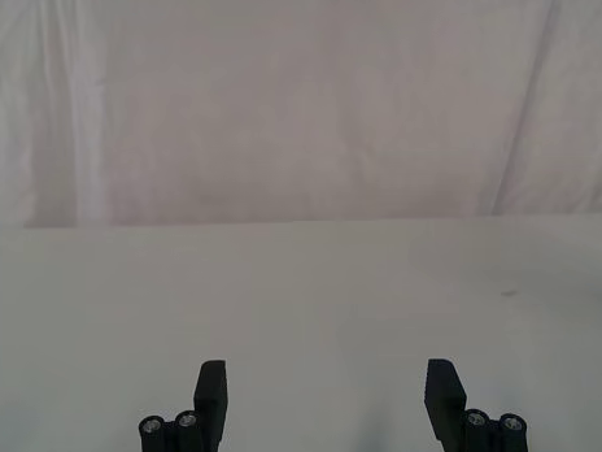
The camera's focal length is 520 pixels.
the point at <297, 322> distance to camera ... 417 millimeters.
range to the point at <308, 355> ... 384 millimeters.
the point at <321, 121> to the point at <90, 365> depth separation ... 203 millimeters.
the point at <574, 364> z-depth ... 382 millimeters.
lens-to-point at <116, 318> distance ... 415 millimeters.
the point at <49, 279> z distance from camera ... 461 millimeters.
